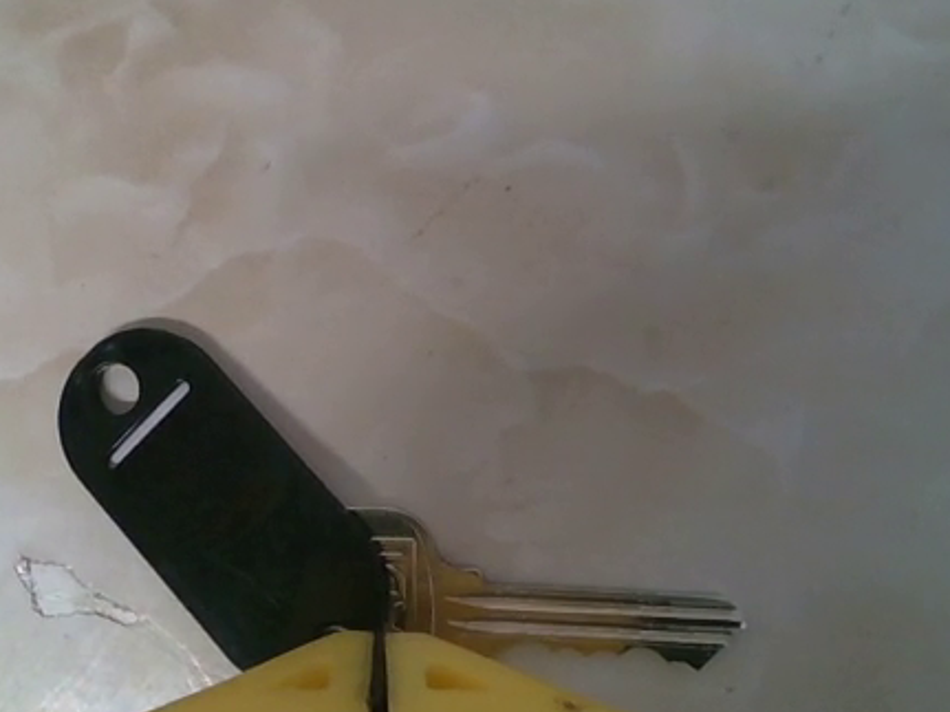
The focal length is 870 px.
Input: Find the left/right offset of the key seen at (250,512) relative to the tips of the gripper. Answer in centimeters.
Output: Left by 1.6 cm
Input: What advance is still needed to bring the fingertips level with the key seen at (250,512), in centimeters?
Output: Around 1.6 cm
